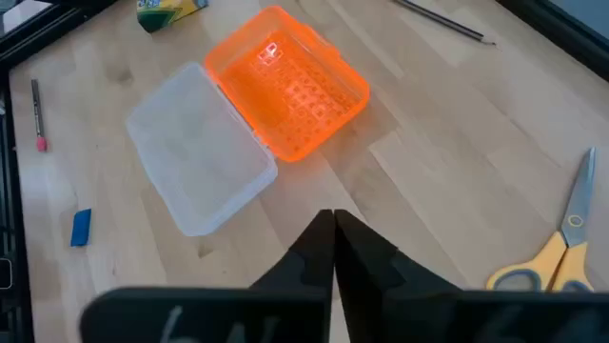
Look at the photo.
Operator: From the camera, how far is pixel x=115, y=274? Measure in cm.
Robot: ~38 cm
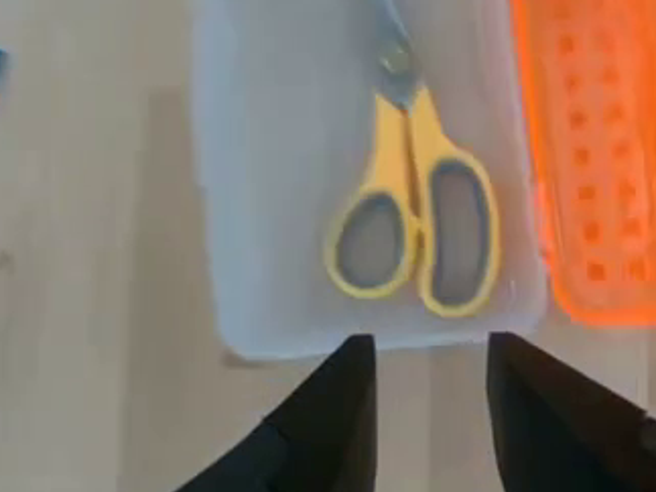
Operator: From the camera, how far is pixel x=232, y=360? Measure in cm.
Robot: ~30 cm
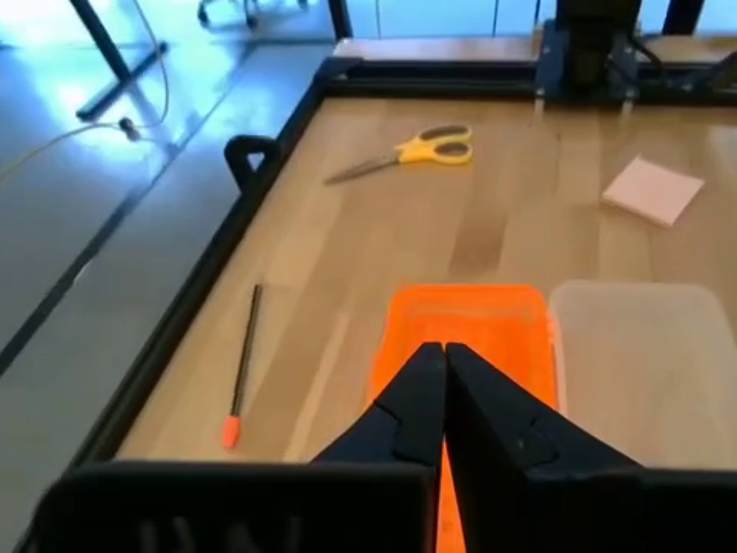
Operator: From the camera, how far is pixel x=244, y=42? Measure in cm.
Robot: ~304 cm
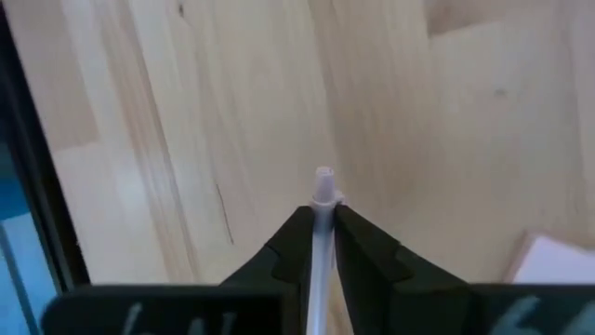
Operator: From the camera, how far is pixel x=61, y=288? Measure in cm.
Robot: ~21 cm
